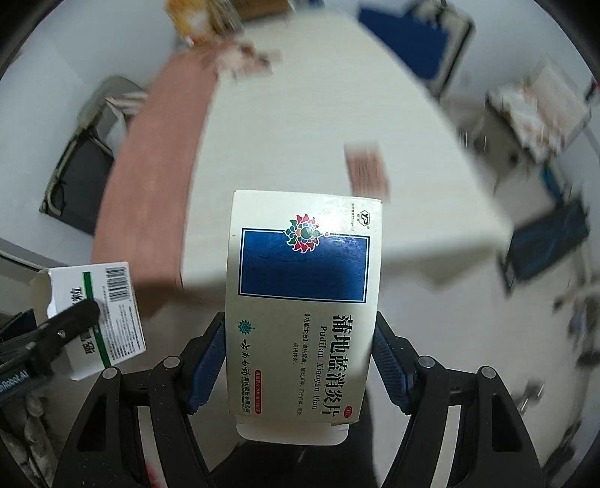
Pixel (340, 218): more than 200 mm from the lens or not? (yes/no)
no
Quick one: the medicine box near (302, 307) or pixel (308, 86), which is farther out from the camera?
pixel (308, 86)
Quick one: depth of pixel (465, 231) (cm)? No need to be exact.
23 cm
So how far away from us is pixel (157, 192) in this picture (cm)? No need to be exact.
31 cm
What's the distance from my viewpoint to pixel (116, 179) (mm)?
355 mm
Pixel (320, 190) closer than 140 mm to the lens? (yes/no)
no
